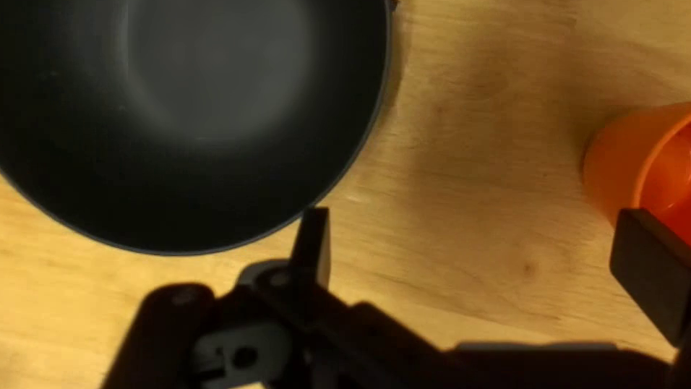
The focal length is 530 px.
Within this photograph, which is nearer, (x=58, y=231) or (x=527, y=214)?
(x=527, y=214)

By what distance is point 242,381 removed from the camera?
11.9 centimetres

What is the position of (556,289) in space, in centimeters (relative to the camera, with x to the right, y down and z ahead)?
(11.3, 5.1, 28.0)

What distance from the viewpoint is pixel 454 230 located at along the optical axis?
279mm

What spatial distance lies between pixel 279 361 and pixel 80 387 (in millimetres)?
258

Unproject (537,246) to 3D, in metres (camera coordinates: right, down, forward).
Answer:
(0.102, 0.028, 0.276)

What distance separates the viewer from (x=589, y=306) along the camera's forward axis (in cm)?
28.0

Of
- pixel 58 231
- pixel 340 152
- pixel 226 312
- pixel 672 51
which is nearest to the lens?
pixel 226 312

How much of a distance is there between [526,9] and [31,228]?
11.28 inches

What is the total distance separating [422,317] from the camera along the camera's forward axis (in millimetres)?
292

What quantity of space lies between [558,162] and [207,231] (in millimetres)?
174

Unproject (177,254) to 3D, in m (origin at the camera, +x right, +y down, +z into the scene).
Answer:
(-0.068, 0.024, 0.222)

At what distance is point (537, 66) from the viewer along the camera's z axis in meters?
0.256

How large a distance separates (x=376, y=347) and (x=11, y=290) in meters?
0.298

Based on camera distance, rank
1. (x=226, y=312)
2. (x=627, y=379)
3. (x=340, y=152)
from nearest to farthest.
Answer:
(x=627, y=379), (x=226, y=312), (x=340, y=152)

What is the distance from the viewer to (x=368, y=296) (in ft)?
0.959

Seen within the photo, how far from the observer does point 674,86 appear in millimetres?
251

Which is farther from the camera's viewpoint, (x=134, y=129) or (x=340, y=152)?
(x=134, y=129)

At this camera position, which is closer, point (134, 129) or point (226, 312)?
point (226, 312)

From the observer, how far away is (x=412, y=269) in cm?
28.6

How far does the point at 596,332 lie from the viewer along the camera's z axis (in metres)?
0.283

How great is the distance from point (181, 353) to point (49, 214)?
0.152m
